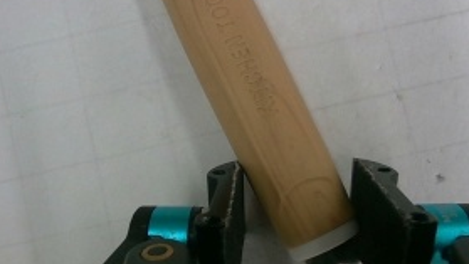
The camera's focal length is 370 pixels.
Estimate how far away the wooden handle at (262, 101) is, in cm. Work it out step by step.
Physical size: about 2.1 cm
Opposite edges: (220, 123), (294, 86)
Apparent size = sqrt((294 - 220)^2 + (123 - 86)^2) = 83 px
Distance = focal length * physical size / apparent size = 370 * 2.1 / 83 = 9.4 cm
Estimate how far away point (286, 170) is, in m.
0.09
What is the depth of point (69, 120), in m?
0.11
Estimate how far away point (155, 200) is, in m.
0.11
